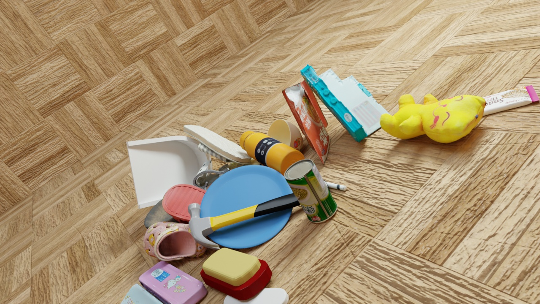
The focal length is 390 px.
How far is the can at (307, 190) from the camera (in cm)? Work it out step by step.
Opposite edges: (295, 162), (328, 219)
True size parallel to the image plane ~ 13.5 cm
Size in pixels = sqrt((328 - 295)**2 + (219 - 162)**2) = 66 px
Depth = focal length * true size / size in pixels = 390 * 13.5 / 66 = 79.8 cm
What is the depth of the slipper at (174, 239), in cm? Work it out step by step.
Opposite edges: (144, 248), (206, 248)
True size parallel to the image plane ~ 14.7 cm
Size in pixels = 206 - 144 = 62 px
Depth = focal length * true size / size in pixels = 390 * 14.7 / 62 = 92.5 cm
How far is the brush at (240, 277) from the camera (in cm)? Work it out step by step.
Opposite edges: (206, 260), (265, 286)
True size parallel to the image plane ~ 12.8 cm
Size in pixels = sqrt((265 - 206)**2 + (286 - 260)**2) = 64 px
Depth = focal length * true size / size in pixels = 390 * 12.8 / 64 = 78.0 cm
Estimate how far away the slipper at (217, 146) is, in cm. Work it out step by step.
Opposite edges: (183, 126), (250, 161)
True size parallel to the image plane ~ 23.0 cm
Size in pixels = sqrt((250 - 183)**2 + (161 - 126)**2) = 76 px
Depth = focal length * true size / size in pixels = 390 * 23.0 / 76 = 118.0 cm
